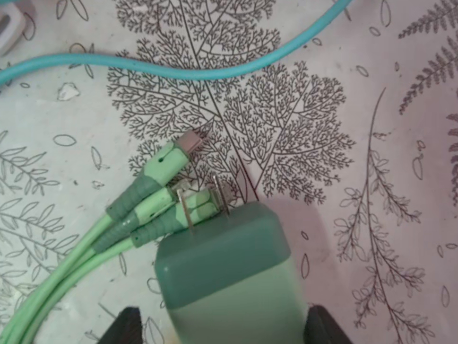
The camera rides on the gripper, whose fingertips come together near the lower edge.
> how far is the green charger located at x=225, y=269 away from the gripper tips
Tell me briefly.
roughly 1.6 centimeters
